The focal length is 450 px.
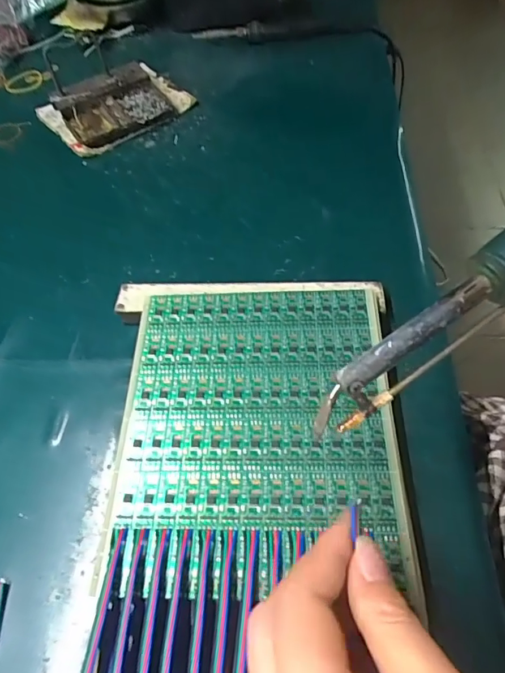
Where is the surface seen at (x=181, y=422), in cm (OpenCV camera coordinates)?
(-4.4, 5.4, 28.2)

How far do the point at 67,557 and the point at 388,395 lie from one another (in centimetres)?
20.6

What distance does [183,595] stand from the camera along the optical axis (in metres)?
0.229

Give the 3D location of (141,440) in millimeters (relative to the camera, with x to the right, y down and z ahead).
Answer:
(-68, 64, 277)

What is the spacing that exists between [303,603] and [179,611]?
0.103 metres

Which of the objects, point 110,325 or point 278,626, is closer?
point 278,626

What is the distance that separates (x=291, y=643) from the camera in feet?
0.463

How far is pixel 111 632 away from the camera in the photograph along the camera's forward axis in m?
0.223

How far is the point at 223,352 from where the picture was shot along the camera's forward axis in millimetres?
308

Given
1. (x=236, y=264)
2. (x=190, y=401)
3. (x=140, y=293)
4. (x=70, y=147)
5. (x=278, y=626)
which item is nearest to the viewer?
(x=278, y=626)

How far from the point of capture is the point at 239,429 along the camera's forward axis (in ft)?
0.910

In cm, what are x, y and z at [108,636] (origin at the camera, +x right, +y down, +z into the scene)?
(-7.1, 14.8, 22.2)

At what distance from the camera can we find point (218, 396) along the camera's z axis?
11.42 inches

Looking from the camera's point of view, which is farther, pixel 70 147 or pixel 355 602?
pixel 70 147

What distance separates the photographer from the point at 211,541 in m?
0.243

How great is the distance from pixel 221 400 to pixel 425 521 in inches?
5.56

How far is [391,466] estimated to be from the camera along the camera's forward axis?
0.257 meters

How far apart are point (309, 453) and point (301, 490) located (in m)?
0.022

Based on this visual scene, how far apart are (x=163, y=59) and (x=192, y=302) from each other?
422 mm

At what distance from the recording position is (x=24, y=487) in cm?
29.1

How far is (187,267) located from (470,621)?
0.310 m

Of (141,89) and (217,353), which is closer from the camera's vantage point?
(217,353)

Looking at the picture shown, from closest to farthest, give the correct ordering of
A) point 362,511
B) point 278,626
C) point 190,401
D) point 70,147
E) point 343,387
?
point 278,626
point 343,387
point 362,511
point 190,401
point 70,147
